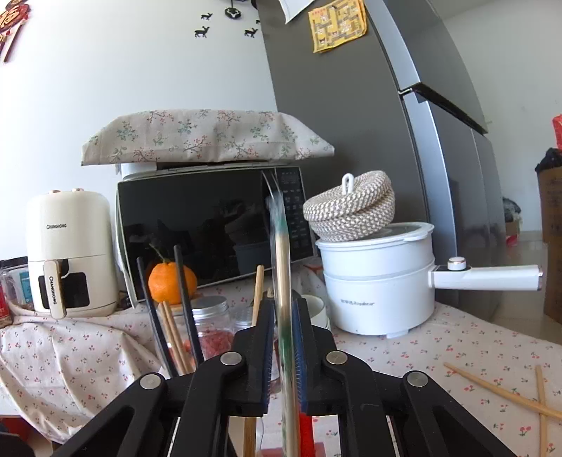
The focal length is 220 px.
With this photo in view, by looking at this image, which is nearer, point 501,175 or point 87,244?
point 87,244

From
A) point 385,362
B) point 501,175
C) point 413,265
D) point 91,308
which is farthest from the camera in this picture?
point 501,175

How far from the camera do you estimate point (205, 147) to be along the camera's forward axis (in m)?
0.516

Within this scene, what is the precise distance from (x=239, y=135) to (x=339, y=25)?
531mm

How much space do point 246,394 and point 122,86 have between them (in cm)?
103.9

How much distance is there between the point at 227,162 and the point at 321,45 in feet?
1.817

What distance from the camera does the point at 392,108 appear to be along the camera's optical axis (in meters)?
0.581

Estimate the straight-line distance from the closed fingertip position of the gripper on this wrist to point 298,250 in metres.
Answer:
0.531

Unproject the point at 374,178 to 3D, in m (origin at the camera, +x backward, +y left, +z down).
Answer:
(-0.417, -0.157, -0.099)

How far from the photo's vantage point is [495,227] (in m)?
0.850

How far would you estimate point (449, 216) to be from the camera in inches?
20.40

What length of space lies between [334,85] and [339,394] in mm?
865

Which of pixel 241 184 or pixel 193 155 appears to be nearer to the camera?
pixel 193 155

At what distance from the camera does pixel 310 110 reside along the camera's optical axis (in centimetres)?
84.6

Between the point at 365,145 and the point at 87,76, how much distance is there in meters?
1.018

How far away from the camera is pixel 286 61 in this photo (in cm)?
88.9

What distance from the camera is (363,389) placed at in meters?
0.061

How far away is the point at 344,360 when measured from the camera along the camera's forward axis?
0.075m

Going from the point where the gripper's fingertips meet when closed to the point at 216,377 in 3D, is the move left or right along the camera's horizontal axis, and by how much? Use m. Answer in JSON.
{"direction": "left", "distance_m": 0.021}

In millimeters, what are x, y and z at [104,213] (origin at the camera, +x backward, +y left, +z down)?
(-519, 429, -55)

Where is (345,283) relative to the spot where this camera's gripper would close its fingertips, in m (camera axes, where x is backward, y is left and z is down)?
(-0.303, -0.106, 0.045)

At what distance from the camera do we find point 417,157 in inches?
22.17

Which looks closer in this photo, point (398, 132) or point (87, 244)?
point (87, 244)

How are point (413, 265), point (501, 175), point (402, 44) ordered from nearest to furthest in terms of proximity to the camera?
point (413, 265) → point (402, 44) → point (501, 175)

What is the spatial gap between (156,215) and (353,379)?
1.659 ft

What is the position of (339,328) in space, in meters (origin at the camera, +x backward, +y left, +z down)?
(-0.492, -0.115, 0.186)

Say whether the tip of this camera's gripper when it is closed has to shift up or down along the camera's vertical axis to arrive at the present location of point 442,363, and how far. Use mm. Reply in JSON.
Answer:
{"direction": "down", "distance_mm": 148}
